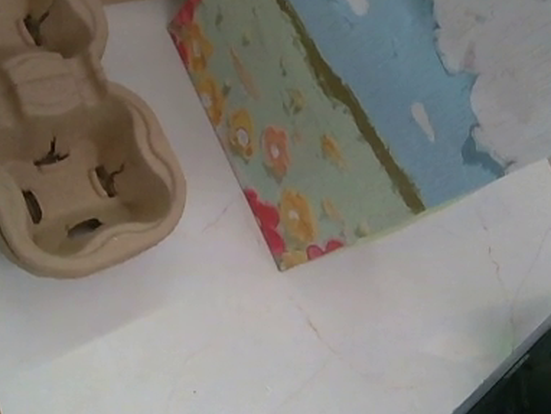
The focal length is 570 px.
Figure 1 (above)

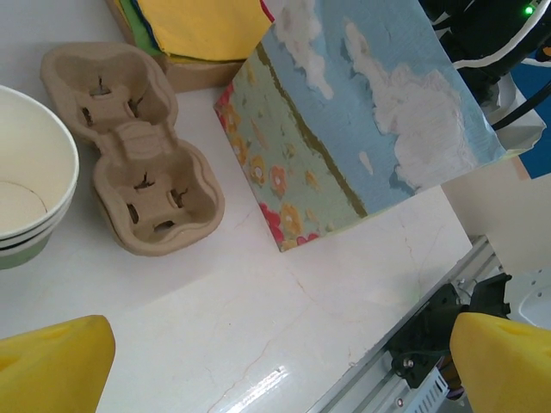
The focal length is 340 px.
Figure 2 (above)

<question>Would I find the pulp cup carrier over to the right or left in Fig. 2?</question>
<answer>Left.</answer>
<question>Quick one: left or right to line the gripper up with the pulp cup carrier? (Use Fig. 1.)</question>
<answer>Left.</answer>
